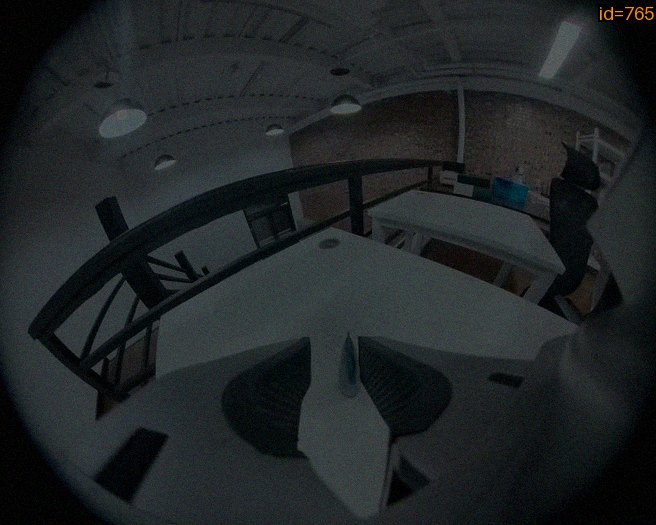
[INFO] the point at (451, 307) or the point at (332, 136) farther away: The point at (332, 136).
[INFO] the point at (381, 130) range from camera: 2.929 m.
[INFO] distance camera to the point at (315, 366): 0.187 m.
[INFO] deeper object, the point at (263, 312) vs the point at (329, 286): The point at (329, 286).
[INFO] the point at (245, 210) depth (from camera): 5.103 m.
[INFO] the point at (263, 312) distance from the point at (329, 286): 0.140 m.
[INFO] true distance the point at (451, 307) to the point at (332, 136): 5.175 m.
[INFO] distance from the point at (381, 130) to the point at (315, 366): 4.318 m.
